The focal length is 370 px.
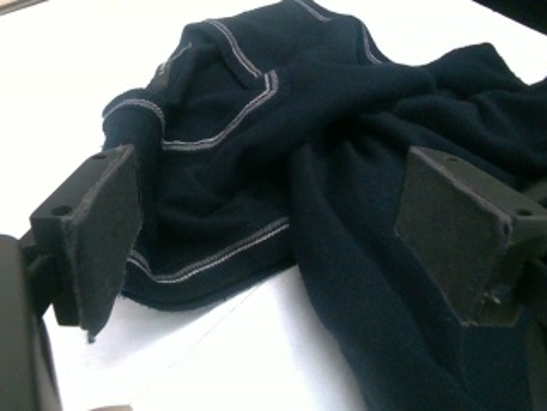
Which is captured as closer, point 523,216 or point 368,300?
point 523,216

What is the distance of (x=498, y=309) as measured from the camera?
88 millimetres

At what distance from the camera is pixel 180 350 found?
7.90 inches

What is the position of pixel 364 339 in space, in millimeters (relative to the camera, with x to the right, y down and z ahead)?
(44, 65, 184)

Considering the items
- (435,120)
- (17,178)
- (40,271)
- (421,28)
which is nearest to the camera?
(40,271)

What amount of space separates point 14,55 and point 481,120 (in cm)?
41.4

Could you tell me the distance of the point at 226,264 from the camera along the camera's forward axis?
0.734 ft

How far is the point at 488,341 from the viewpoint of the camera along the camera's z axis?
206mm

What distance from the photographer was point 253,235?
0.751 feet

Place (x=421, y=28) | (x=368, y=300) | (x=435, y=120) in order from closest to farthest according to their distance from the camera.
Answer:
(x=368, y=300), (x=435, y=120), (x=421, y=28)

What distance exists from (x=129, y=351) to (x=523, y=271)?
0.185m

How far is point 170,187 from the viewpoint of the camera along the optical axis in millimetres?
223

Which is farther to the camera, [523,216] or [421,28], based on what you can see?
[421,28]

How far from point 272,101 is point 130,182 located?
0.173m

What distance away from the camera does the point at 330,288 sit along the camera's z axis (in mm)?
200

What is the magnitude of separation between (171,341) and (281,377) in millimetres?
63

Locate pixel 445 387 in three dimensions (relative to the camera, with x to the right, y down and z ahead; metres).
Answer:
(0.075, 0.080, 0.169)

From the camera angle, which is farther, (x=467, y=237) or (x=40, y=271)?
(x=467, y=237)

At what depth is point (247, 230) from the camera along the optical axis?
228 millimetres

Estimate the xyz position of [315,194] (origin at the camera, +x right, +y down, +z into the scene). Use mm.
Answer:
(25, -7, 227)

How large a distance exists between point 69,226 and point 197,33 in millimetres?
303

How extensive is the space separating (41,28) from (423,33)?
16.28 inches

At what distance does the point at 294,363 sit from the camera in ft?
0.683
